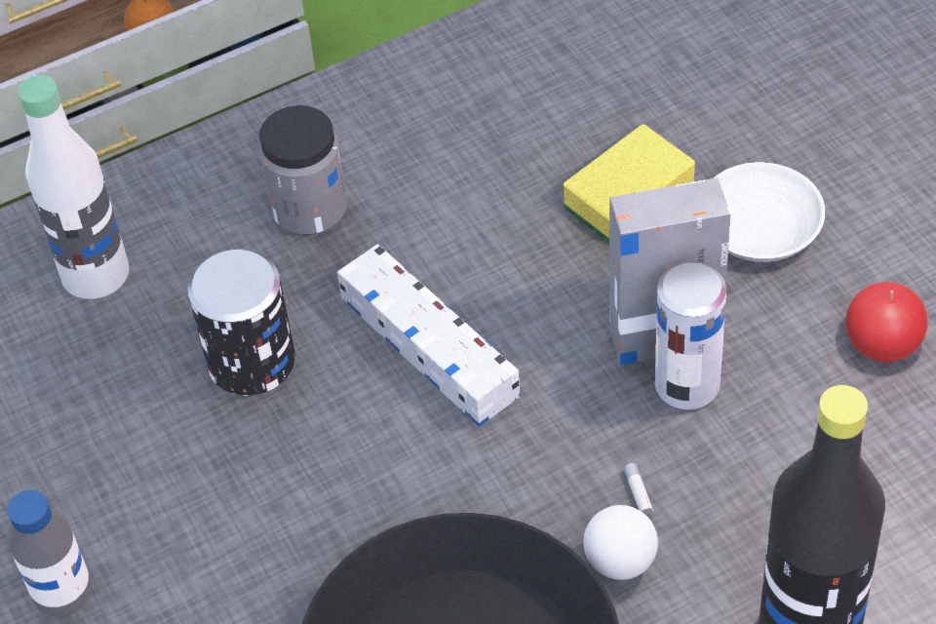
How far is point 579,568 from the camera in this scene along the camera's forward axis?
1.572m

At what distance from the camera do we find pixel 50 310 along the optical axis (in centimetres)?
180.4

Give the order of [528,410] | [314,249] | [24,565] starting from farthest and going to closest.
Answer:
[314,249]
[528,410]
[24,565]

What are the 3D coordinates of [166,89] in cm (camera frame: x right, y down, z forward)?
(-44.9, -33.2, 311.6)

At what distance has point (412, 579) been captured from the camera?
1.616 metres

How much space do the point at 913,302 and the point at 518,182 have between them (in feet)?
1.232

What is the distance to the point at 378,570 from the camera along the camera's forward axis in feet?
5.253

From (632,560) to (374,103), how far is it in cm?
56.1

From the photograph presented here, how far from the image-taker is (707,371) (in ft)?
5.455

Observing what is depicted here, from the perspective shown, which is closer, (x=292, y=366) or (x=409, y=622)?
(x=409, y=622)

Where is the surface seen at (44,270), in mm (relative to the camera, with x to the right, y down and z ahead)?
(-371, -36, 1831)

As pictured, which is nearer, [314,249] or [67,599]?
[67,599]

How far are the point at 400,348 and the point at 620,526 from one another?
0.276 meters

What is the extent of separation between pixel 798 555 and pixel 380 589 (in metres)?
0.346

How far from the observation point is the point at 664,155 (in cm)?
182.7

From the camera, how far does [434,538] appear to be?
160.8cm

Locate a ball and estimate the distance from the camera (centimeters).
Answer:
(620, 542), 157.1 centimeters

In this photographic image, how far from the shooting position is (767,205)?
1.825m
